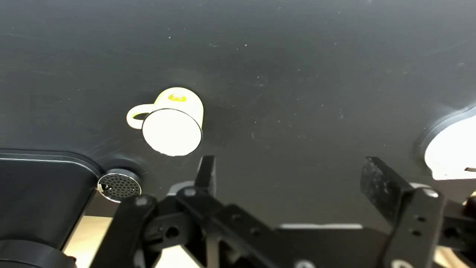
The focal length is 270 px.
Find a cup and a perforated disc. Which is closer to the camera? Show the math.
Cup: pixel (171, 124), depth ≈ 42.4 cm
Perforated disc: pixel (118, 184), depth ≈ 58.5 cm
Depths: 42.4 < 58.5
Closer: cup
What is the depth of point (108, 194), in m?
0.601
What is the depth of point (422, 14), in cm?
42.0
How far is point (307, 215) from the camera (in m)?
0.718
